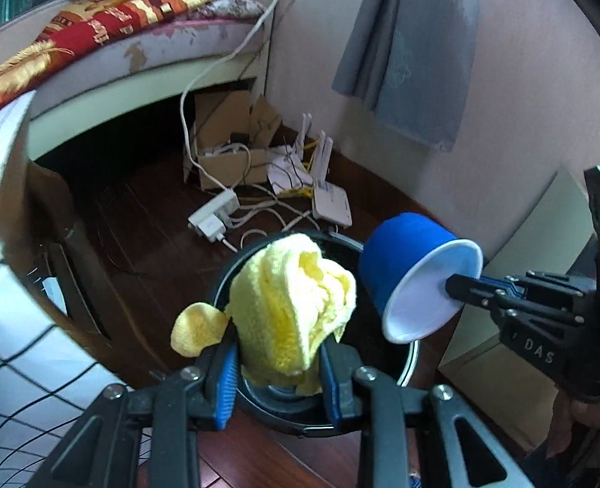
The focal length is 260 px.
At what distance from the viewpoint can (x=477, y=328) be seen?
1.415 ft

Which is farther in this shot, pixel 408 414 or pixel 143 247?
pixel 143 247

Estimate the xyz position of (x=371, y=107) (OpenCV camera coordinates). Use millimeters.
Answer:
(169, -312, 525)

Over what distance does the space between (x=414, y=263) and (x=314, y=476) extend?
439mm

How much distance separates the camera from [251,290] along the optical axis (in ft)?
0.311

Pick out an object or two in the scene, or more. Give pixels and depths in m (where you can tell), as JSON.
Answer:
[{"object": "bed", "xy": [114, 31]}, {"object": "router", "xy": [330, 206], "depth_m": 0.698}, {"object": "grey curtain", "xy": [413, 52]}, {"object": "bunched yellow cloth", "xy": [291, 308], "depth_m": 0.087}, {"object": "cardboard box", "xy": [227, 154], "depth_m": 0.663}, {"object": "power strip", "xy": [214, 217], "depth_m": 0.589}]

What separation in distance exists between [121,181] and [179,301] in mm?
519

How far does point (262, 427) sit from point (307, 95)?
916mm

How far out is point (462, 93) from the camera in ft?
1.200

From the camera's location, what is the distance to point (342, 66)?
0.471 metres

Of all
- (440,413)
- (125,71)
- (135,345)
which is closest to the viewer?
(440,413)

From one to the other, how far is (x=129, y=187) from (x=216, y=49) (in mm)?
508

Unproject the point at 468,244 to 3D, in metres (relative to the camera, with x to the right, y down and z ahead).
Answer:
(0.101, -0.001, 0.133)

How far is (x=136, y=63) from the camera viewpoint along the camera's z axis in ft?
1.407

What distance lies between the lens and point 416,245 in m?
0.137

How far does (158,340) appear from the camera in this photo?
0.434 m

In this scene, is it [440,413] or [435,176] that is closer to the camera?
[440,413]

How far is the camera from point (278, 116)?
672 millimetres
